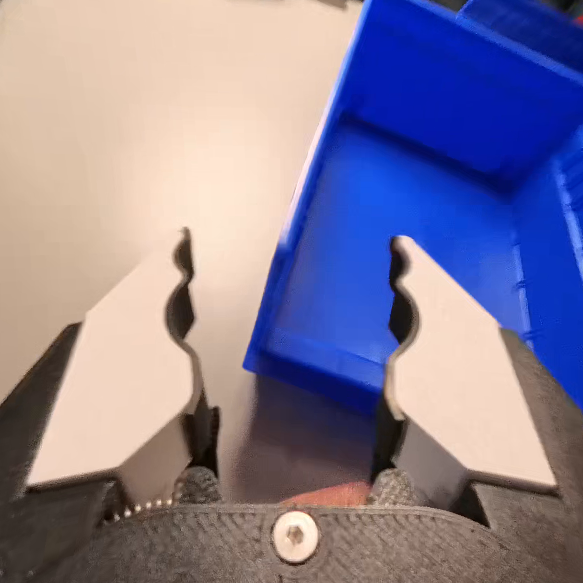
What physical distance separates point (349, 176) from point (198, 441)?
27.1cm

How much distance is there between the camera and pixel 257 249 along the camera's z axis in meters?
0.25

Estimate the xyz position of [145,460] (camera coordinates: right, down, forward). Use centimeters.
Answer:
(-2.4, 2.8, 6.6)

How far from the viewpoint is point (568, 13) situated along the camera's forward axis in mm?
2365

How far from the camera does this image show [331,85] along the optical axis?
1.230 ft

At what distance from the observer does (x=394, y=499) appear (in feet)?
0.20

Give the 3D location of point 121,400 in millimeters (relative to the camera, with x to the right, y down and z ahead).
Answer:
(-32, 20, 74)

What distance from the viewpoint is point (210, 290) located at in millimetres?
229

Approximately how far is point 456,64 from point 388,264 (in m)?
0.18

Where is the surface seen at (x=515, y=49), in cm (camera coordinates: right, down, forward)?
(17.4, -18.9, 28.7)

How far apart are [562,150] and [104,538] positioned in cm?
39.8

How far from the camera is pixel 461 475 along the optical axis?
0.210 ft

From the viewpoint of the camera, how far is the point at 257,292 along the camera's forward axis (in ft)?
0.78

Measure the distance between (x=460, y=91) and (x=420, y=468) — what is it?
13.36 inches

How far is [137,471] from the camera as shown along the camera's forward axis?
6.5cm

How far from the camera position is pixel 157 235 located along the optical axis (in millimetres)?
236
